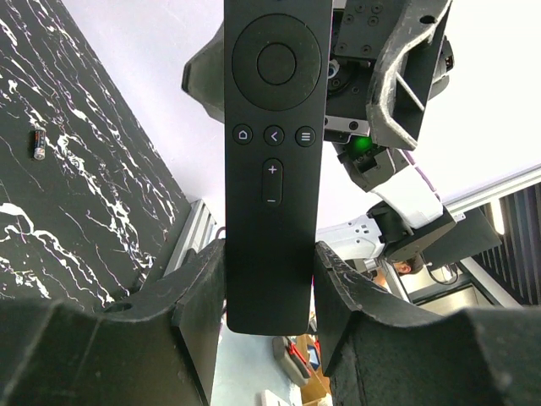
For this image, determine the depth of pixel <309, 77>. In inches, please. 4.7
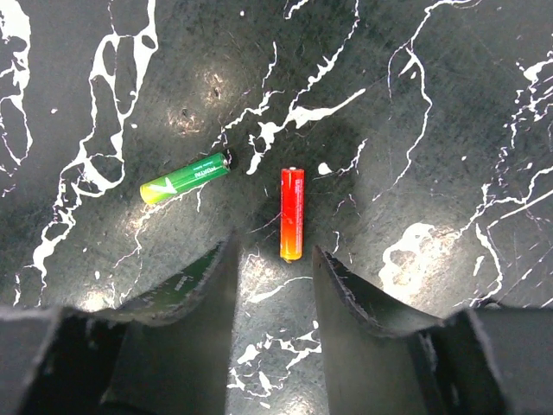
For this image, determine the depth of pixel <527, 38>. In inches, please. 5.5
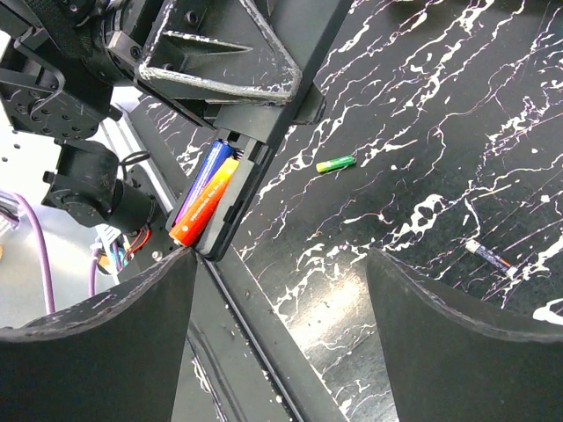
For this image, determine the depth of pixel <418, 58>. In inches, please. 16.1
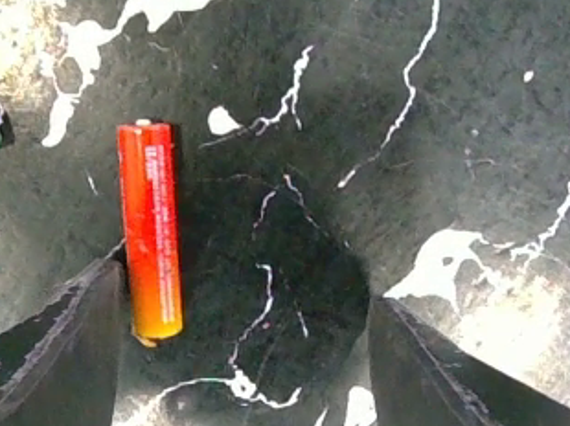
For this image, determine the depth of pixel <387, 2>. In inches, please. 5.7
